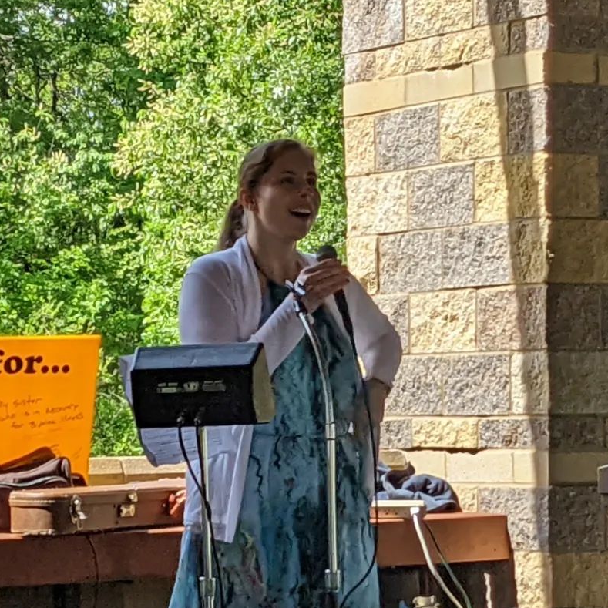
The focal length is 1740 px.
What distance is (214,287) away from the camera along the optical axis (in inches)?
140

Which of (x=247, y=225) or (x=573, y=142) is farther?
(x=573, y=142)

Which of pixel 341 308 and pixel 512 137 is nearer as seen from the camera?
pixel 341 308

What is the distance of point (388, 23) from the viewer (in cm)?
566

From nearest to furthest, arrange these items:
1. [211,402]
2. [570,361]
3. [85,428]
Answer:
[211,402], [570,361], [85,428]

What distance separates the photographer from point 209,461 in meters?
3.56

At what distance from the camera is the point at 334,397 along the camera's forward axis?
3.60m

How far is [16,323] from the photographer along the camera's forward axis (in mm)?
20206

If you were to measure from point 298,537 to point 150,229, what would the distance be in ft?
53.4

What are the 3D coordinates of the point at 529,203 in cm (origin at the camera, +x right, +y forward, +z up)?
(68, 526, 30)

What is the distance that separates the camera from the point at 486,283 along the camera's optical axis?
17.6ft

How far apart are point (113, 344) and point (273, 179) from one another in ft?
55.1

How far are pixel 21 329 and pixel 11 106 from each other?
283 centimetres

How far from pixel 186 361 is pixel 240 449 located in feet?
1.29

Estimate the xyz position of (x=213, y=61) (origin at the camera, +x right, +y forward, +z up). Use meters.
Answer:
(-1.03, 20.02, 2.77)

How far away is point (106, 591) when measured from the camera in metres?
5.36

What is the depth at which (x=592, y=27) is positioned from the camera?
17.3 feet

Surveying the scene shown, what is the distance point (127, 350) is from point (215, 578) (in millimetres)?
16851

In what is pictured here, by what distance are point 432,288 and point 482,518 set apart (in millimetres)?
755

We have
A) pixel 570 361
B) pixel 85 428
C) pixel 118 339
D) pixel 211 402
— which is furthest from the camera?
pixel 118 339

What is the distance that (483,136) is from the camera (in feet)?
17.7

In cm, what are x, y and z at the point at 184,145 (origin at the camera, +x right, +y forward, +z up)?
(-129, 1893, 171)
